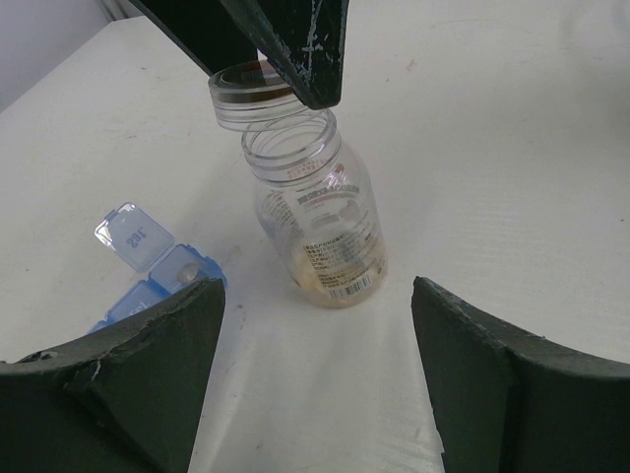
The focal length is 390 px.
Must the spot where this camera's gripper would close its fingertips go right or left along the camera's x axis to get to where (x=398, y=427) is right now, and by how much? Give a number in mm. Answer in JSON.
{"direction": "right", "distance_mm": 33}

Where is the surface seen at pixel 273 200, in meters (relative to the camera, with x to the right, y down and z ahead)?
(-0.016, -0.015, 0.146)

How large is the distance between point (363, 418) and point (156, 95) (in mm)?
388

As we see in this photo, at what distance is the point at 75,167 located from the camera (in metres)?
0.36

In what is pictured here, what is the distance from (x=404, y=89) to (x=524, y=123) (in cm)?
9.4

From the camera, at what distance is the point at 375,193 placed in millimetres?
235

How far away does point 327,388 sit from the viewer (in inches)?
6.74

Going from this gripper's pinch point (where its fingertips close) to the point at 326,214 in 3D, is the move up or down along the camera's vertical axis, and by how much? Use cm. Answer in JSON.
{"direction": "up", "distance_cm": 2.8}

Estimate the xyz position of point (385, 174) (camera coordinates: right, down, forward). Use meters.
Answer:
(0.044, -0.041, 0.243)

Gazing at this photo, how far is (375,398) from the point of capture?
6.42 inches

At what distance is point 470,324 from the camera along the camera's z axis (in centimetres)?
9.5

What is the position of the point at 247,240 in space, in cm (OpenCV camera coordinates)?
(-4.2, 0.0, 24.0)

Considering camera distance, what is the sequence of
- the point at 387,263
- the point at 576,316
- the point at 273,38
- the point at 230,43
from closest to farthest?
the point at 273,38, the point at 230,43, the point at 576,316, the point at 387,263

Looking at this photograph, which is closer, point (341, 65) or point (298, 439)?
point (341, 65)

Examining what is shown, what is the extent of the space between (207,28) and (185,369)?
0.11 metres

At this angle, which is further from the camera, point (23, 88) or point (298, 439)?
point (23, 88)

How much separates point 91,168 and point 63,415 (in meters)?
0.35

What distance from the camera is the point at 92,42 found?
1.937ft

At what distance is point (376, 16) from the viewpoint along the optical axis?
37.9 cm

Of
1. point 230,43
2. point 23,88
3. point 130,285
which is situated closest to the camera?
point 230,43

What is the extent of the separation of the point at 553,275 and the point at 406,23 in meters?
0.28

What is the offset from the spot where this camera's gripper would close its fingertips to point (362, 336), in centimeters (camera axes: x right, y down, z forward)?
(2.2, 2.7, 3.2)

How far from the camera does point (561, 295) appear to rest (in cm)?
16.8

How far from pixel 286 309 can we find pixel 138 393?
12.2cm

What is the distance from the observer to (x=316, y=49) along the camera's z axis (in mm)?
108

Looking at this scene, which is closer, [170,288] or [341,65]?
[341,65]

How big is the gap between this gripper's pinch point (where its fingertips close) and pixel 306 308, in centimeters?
5.3
